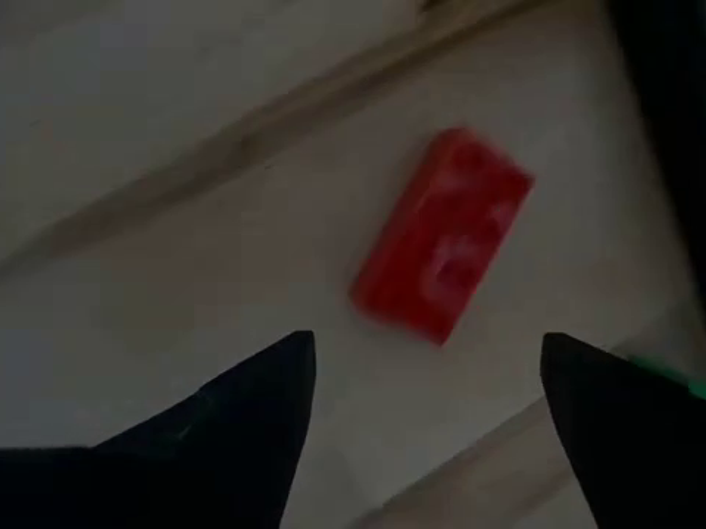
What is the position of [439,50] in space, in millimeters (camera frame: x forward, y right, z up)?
(158, 29, 71)

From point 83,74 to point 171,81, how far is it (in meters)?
0.023

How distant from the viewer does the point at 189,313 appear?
0.155 m

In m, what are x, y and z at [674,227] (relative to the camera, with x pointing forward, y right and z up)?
(0.191, 0.135, 0.016)

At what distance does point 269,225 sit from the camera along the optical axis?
156 millimetres

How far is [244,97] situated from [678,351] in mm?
207

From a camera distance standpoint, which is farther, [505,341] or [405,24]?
[505,341]

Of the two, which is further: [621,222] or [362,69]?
[621,222]

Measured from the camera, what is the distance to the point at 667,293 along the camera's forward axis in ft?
0.642

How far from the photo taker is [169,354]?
0.156 meters

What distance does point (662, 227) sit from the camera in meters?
0.189

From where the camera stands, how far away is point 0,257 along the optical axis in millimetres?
141

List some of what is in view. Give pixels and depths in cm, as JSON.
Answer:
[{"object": "red brick", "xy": [441, 247], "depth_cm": 14.9}]

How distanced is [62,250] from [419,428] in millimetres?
133

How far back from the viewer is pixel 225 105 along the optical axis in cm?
14.7

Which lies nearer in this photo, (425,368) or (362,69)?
(362,69)

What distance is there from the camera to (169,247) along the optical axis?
0.150 meters

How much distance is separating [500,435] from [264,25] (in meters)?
0.171
